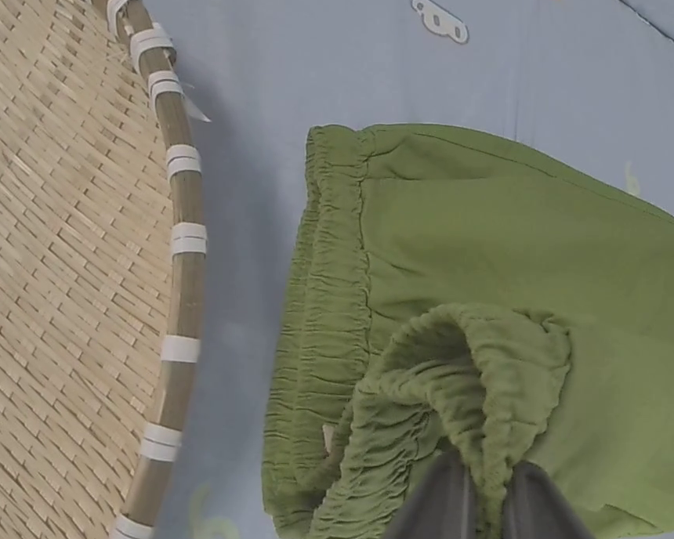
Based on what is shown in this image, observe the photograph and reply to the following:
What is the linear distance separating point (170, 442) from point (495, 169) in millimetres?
231

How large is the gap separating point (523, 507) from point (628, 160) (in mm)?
386

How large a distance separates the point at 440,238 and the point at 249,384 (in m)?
0.121

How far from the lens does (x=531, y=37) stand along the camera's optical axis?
303 mm

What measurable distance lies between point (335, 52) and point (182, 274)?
18.3 centimetres

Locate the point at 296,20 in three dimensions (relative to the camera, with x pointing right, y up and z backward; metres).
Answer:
(-0.033, 0.150, -0.233)

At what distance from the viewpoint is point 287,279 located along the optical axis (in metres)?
0.203

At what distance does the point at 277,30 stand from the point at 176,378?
0.205 meters

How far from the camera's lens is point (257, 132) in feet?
0.702

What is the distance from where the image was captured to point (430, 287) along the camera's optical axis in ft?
0.676

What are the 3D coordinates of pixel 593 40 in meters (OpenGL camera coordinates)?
(0.265, 0.260, -0.343)

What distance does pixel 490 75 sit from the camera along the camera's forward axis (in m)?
0.275

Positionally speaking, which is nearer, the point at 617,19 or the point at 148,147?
the point at 148,147

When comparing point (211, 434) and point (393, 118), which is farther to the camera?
point (393, 118)

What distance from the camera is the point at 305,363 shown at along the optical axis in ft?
0.601

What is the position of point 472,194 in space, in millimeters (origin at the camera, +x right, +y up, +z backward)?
(80, 45, -231)

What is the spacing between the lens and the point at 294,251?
8.01 inches

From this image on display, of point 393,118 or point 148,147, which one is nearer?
point 148,147

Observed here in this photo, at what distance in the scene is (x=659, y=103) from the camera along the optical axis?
1.210 ft

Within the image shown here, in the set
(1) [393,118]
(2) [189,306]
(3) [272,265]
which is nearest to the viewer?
(2) [189,306]

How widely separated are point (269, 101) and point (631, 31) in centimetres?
49.8

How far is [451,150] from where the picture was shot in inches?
9.21

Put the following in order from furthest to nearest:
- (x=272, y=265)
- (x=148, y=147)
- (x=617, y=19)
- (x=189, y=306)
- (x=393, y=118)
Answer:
(x=617, y=19), (x=393, y=118), (x=272, y=265), (x=148, y=147), (x=189, y=306)
